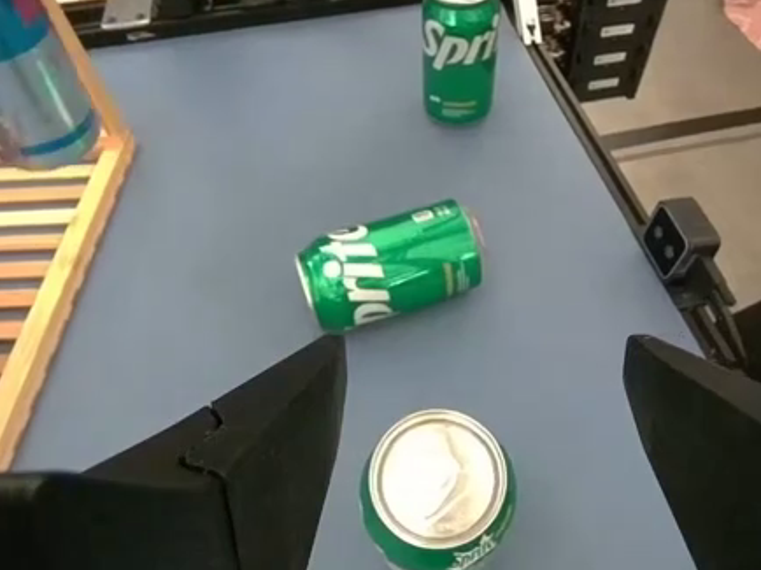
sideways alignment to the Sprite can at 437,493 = left 0.009 metres
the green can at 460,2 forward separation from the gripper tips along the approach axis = 0.386 metres
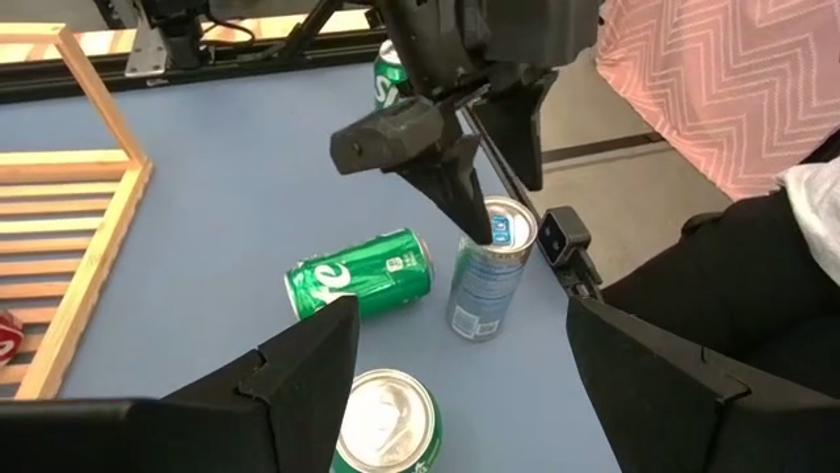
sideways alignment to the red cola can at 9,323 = left 0.354 metres
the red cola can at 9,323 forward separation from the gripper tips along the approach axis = 0.206 metres
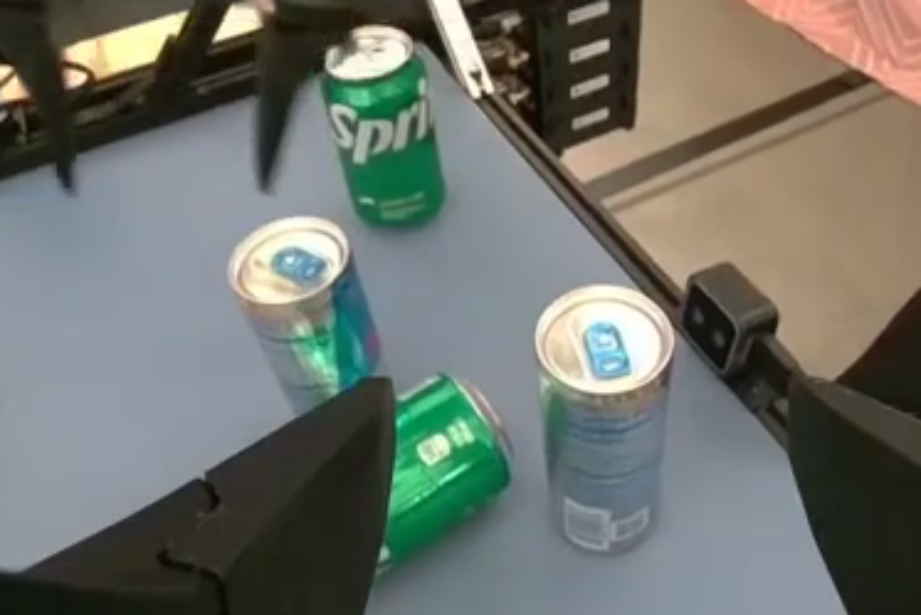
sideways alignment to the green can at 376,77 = left 0.094 metres
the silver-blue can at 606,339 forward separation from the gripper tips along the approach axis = 0.185 metres
